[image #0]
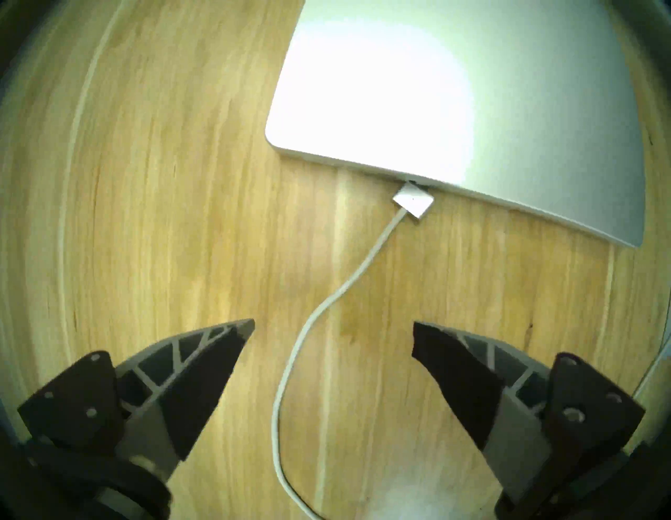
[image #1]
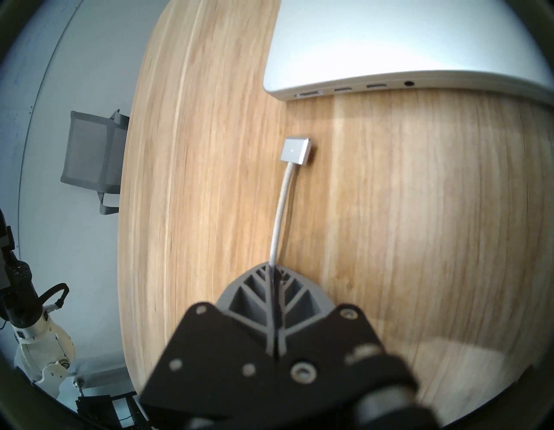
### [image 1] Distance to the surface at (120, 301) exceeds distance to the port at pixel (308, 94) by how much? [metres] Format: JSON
{"value_m": 0.322}

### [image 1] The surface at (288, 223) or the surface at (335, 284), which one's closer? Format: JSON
{"value": "surface at (335, 284)"}

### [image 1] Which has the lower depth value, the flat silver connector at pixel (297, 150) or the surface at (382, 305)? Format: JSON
{"value": "surface at (382, 305)"}

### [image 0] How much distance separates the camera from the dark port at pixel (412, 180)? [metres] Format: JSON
{"value_m": 0.117}

